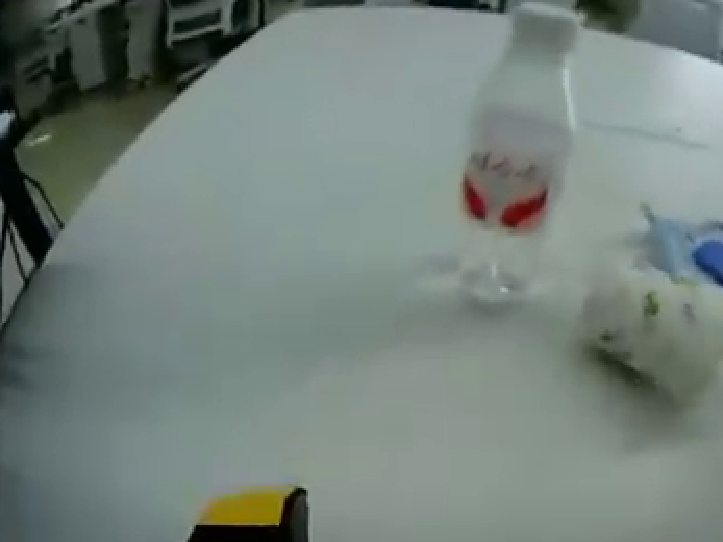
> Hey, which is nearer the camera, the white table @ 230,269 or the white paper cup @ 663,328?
white paper cup
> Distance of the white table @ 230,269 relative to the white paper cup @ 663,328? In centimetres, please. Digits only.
28.3
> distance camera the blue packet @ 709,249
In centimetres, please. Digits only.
27.8
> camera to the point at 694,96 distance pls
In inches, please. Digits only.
22.4
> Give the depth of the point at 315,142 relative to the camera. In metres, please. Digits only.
0.437
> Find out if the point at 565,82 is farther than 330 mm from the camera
No
